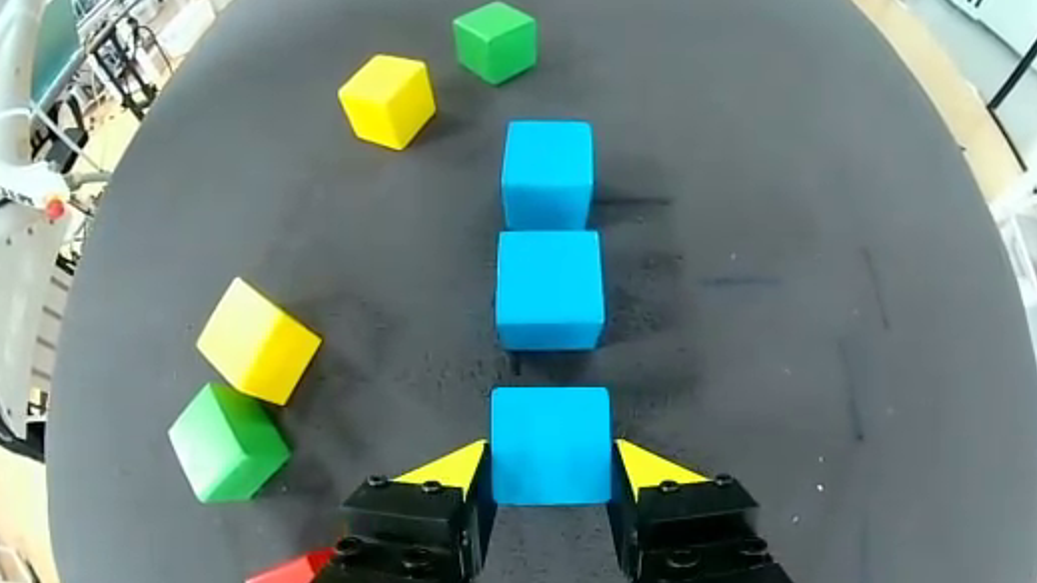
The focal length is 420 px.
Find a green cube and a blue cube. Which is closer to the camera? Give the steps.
Green cube: at (498, 36), depth ≈ 16.7 cm
Blue cube: at (550, 432), depth ≈ 10.2 cm
Compare the depths: 10.2 < 16.7
Answer: blue cube
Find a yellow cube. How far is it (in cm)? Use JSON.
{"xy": [254, 342], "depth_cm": 10.6}
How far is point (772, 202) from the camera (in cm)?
16.9
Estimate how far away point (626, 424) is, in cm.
13.2
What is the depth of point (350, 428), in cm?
12.7
